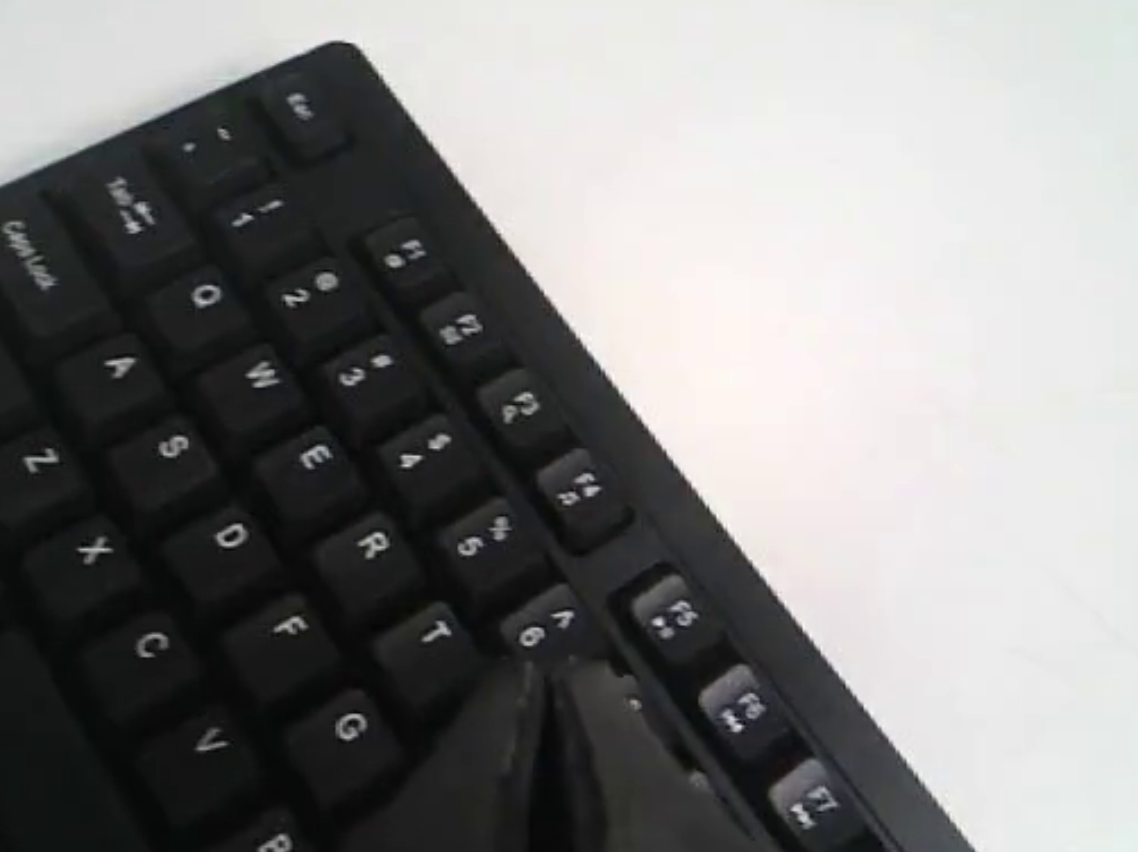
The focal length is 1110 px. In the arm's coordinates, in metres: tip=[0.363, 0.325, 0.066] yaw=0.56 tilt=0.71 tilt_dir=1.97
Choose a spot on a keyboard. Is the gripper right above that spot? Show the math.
Keyboard: pixel (211, 447)
Going straight down, the gripper lands at: (466, 832)
Offset right in the picture ≈ -0.049 m
Offset up in the picture ≈ 0.064 m
Picture right, in the arm's axes = (cos(yaw), sin(yaw)) = (cos(0.56), sin(0.56)) = (0.847, 0.531)
Picture up, in the arm's axes = (-sin(yaw), cos(yaw)) = (-0.531, 0.847)
Move = offset right · picture right + offset up · picture up = -0.049 · (0.847, 0.531) + 0.064 · (-0.531, 0.847) = (-0.075, 0.028) m
New position = tip + move = (0.363, 0.325) + (-0.075, 0.028) = (0.288, 0.353) m
Length of the move = √((-0.075)² + 0.028²) = 0.080 m
Lined up (within 0.02 m)? 0.080 ≥ 0.02, so no
